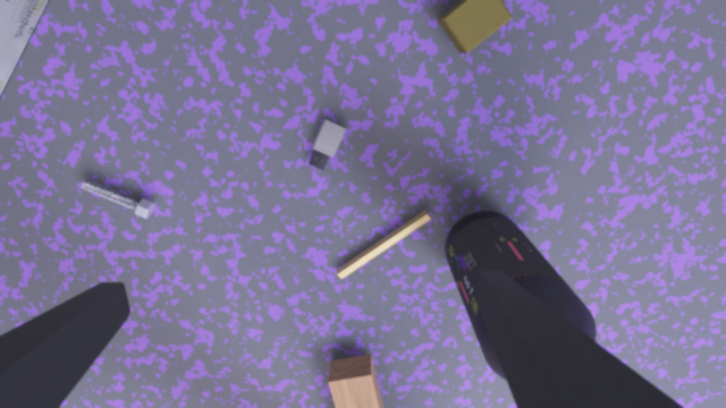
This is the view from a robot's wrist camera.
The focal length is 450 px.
**How far into the scene is the block at column 473, row 22, counting from the camera?**
about 270 millimetres

**Range to the plug at column 326, row 143?**
about 312 millimetres

**The surface at column 301, row 283 — depth?**
about 357 millimetres

**What is the direct line distance between the plug at column 326, row 143 and the bolt at column 120, row 198?**
about 155 millimetres

**What is the Euclidean distance between the surface at column 45, row 67 and the surface at column 565, row 240?**
about 391 millimetres

